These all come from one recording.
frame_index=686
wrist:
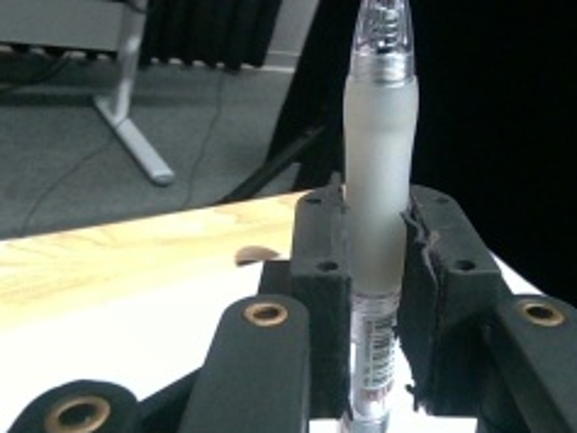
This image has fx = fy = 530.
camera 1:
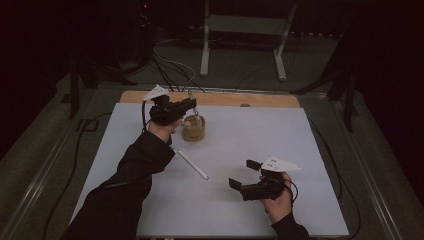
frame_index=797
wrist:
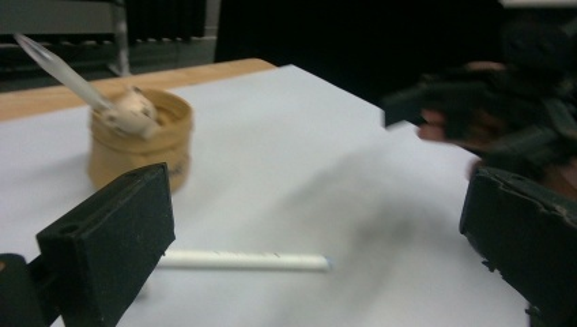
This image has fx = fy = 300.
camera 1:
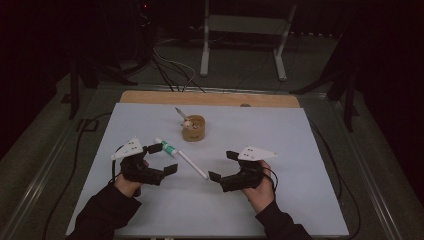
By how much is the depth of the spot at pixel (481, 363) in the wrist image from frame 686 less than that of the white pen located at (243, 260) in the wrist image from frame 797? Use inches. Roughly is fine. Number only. 6
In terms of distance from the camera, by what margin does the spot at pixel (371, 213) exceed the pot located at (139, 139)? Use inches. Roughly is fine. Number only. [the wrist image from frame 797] 5
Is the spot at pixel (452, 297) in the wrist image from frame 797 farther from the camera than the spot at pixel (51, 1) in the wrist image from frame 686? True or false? false
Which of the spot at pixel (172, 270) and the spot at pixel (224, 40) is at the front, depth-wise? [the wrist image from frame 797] spot at pixel (172, 270)
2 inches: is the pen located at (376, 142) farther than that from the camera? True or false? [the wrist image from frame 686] true
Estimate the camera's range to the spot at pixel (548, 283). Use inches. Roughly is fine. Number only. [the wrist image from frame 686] 45
